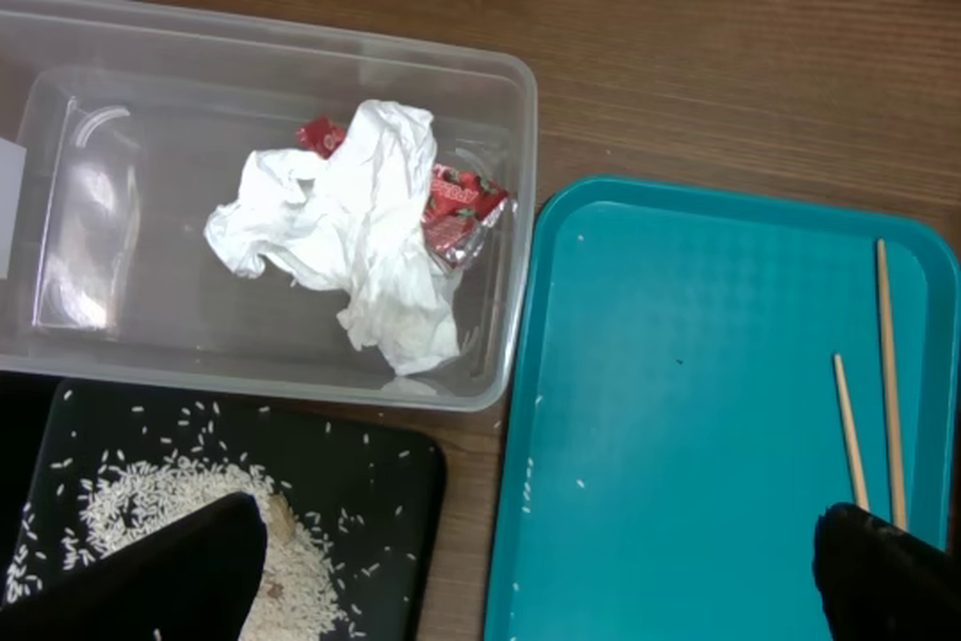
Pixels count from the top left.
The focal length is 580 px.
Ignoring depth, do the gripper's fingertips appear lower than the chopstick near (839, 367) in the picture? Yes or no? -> yes
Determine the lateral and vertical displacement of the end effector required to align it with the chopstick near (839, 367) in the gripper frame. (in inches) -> right: 8.2 / down: 5.3
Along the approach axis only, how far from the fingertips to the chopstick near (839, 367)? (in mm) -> 279
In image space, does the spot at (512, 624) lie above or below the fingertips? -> below
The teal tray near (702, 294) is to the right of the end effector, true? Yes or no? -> yes
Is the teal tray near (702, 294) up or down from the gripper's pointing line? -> down
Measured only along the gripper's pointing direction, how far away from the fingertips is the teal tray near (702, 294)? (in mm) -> 300
